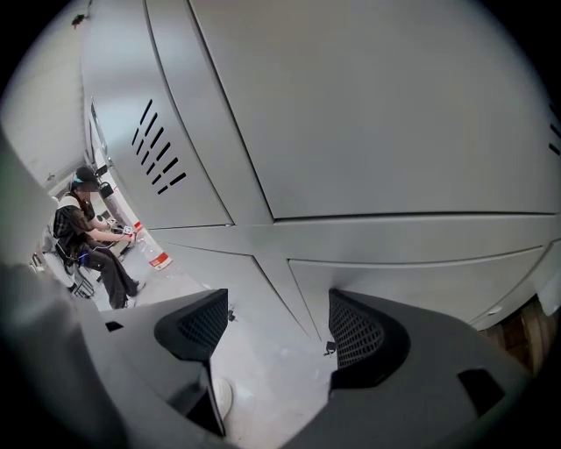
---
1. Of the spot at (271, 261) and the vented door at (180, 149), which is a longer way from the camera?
spot at (271, 261)
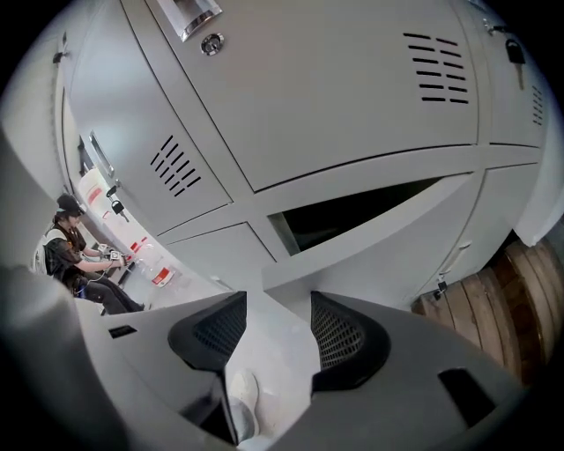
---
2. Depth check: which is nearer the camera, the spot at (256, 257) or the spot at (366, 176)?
spot at (366, 176)
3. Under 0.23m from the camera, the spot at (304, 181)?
Yes.
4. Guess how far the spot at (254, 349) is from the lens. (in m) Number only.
0.446
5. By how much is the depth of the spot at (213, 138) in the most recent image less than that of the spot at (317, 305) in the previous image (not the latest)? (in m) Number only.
0.020
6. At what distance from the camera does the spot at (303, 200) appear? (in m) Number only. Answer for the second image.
0.135
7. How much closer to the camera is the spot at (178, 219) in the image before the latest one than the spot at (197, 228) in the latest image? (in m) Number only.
0.076
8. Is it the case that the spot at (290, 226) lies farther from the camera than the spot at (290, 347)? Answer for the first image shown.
No.
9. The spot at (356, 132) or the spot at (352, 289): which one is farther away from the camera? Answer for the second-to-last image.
spot at (352, 289)
